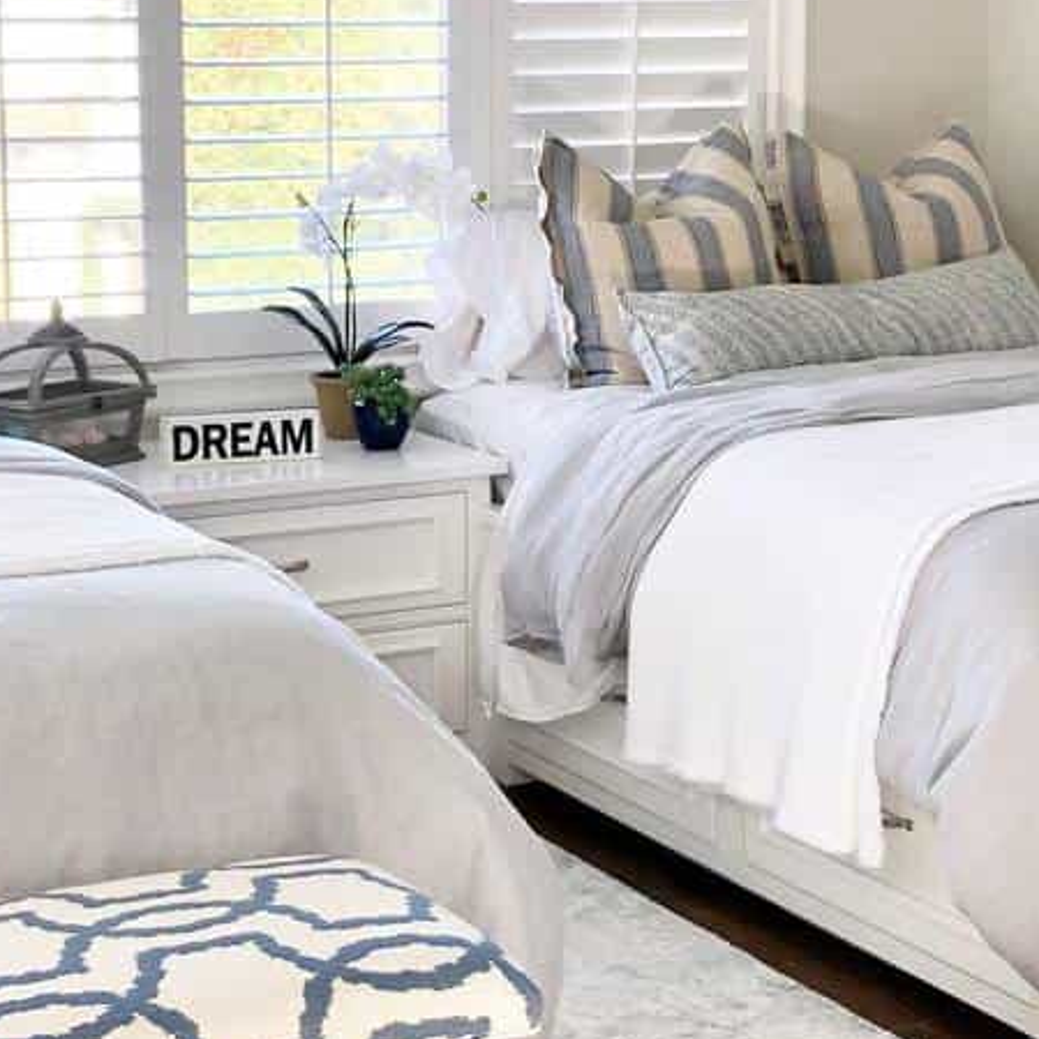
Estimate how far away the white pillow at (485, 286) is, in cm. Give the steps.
Edges: (493, 206), (493, 383)
Real size ≈ 30.7 cm
Apparent size = 383 − 206 = 177 px
Focal length ≈ 2540 px
Distance = focal length × real size / apparent size = 2540 × 30.7 / 177 = 440.6 cm
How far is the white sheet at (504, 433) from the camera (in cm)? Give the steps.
Edges: (416, 426), (615, 394)
Real size ≈ 33.5 cm
Apparent size = √((615 − 416)² + (426 − 394)²) = 202 px
Distance = focal length × real size / apparent size = 2540 × 33.5 / 202 = 421.2 cm
